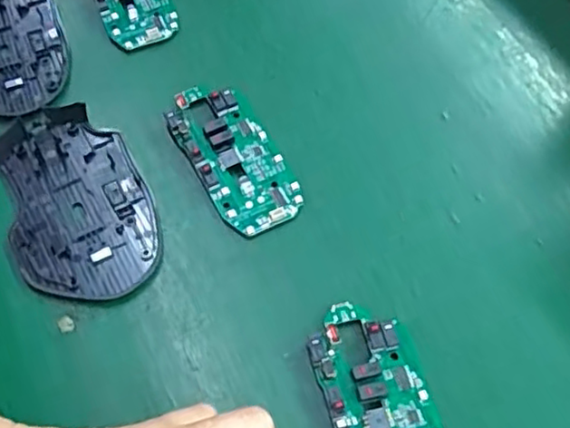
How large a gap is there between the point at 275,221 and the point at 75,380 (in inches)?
4.91

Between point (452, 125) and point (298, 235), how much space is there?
112 mm

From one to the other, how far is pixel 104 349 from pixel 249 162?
4.84 inches

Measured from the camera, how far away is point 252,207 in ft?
1.098

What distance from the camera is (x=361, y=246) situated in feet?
1.084

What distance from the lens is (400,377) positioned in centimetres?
29.6

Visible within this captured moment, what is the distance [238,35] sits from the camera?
391mm

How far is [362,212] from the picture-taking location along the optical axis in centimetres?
33.9

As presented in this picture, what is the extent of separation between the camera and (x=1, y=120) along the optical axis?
1.140 feet

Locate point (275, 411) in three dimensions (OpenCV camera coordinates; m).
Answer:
(-0.005, 0.088, 0.289)

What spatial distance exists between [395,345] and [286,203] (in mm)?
90

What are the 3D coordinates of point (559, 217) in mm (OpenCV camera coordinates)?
(140, 2, 348)

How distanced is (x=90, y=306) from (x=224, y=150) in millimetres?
108

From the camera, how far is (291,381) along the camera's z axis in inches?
11.63

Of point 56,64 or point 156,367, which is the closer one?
point 156,367

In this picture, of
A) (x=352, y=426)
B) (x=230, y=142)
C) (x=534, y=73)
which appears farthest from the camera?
(x=534, y=73)

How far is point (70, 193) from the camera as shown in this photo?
333mm

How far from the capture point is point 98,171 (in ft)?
1.114

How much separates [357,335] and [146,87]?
0.185m

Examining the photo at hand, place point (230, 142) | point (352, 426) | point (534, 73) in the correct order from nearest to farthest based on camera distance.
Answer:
1. point (352, 426)
2. point (230, 142)
3. point (534, 73)

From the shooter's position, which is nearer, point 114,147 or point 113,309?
point 113,309

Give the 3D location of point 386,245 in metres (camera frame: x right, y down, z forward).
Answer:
(0.050, 0.016, 0.332)

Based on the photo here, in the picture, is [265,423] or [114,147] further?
[114,147]
